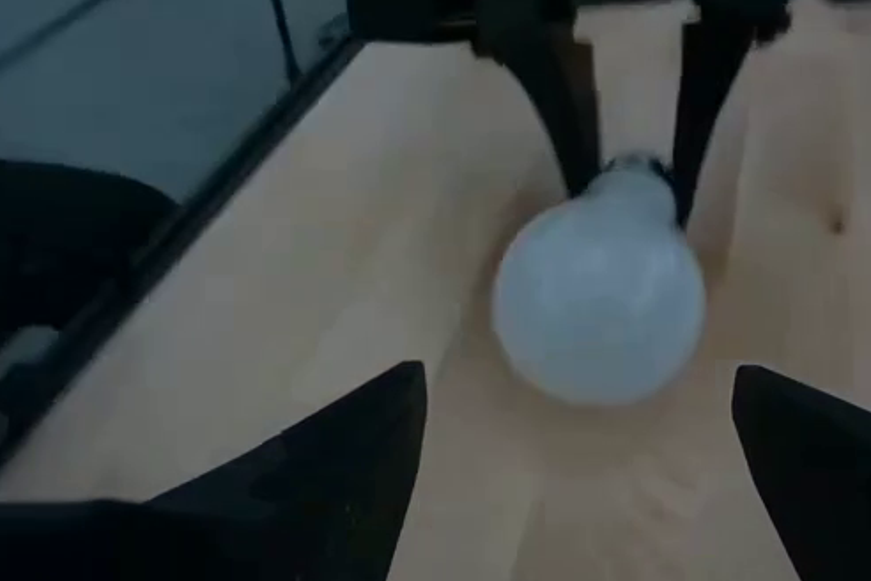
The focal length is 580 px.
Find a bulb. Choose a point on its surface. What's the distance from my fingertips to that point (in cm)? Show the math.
Where the fingertips would meet: at (576, 382), depth ~ 10.9 cm
Bulb: at (597, 289), depth ~ 14.5 cm
Forward = object depth - fingertip depth = 14.5 - 10.9 = 3.6 cm
Right of the fingertips ~ 0.9 cm
Down from the fingertips ~ -1.7 cm
Distance = sqrt(forward**2 + right**2 + down**2) = sqrt(3.6**2 + 0.9**2 + (-1.7)**2) = 4.1 cm
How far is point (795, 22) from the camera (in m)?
0.314
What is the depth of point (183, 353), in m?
0.203
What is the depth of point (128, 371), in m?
0.200
